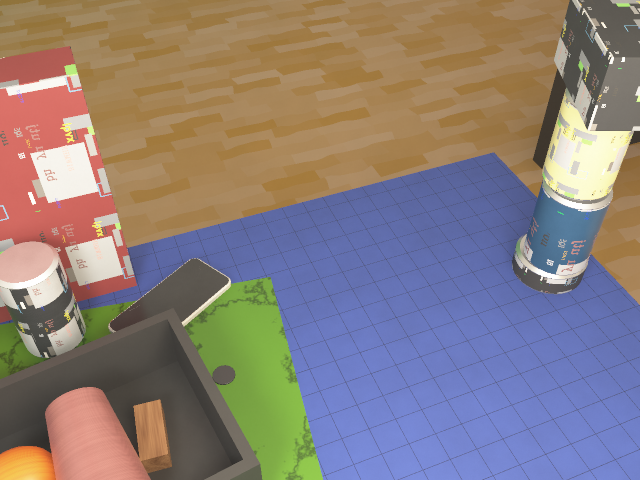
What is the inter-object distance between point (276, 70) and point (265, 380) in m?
2.155

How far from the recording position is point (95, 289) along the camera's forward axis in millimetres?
808

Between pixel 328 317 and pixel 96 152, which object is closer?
pixel 96 152

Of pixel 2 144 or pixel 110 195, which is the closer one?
pixel 2 144

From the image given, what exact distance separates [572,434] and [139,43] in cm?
262.1

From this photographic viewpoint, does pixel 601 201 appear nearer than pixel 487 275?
Yes

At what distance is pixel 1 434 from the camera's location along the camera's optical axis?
676 mm

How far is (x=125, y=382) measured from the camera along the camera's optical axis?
0.724 metres

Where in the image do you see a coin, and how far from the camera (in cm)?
(223, 375), 73.4 cm

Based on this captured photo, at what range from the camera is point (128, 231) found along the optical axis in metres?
2.056

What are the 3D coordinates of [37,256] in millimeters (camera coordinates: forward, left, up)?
(694, 287, -17)

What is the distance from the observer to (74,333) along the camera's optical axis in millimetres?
748

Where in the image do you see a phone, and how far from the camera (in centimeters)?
(177, 293), 80.9 centimeters

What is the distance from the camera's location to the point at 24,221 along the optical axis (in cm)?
71.0

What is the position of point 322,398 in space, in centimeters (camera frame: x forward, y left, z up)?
(71.7, -0.3, -16.6)

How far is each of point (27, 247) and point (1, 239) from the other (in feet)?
0.111

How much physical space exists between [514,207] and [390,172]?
1337 millimetres

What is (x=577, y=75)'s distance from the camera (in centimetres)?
64.6

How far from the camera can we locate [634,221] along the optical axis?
2.085 metres
